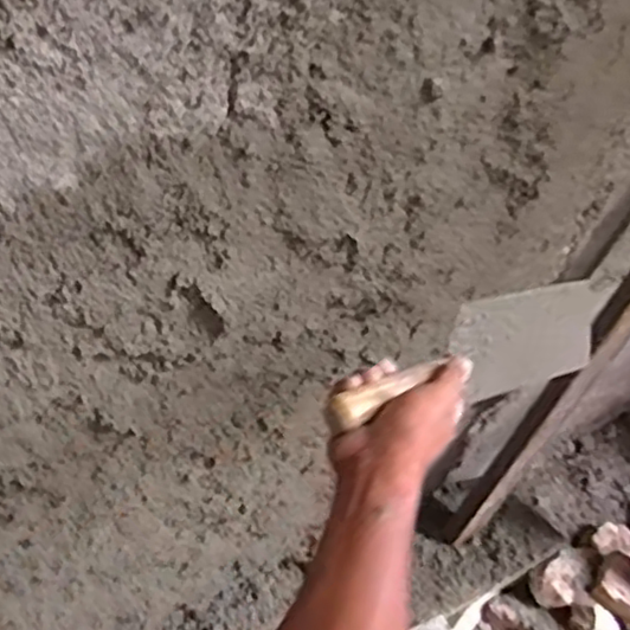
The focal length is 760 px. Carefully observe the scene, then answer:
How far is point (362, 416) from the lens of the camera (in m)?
0.54

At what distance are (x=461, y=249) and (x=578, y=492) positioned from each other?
2.589 feet

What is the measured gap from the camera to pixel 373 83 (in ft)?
1.88

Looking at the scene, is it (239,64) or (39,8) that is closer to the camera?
(39,8)

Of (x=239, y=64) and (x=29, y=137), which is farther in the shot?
(x=239, y=64)

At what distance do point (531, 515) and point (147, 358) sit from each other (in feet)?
2.86

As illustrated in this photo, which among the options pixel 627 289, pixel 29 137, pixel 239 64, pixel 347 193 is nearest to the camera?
pixel 29 137

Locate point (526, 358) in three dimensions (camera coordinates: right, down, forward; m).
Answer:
(0.176, 0.040, 0.671)

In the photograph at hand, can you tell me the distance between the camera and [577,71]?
0.67 meters

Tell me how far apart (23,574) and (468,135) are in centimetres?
64.0

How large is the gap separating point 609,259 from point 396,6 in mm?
559

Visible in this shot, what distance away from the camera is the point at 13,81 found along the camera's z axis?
0.43 meters

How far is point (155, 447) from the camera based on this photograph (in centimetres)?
75.2

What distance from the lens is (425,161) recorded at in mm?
652

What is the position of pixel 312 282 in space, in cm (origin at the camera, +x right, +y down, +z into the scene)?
(-0.5, -2.7, 70.0)

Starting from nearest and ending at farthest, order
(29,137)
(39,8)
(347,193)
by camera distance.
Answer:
(39,8) → (29,137) → (347,193)

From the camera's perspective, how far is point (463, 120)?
641 millimetres

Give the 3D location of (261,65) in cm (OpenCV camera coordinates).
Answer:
(-3.8, -16.2, 51.8)

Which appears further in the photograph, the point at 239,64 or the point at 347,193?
the point at 347,193

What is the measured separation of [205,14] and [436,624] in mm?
961

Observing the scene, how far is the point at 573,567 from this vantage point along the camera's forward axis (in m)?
1.23

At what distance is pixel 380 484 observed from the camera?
491 mm

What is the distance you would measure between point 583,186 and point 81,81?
0.54m
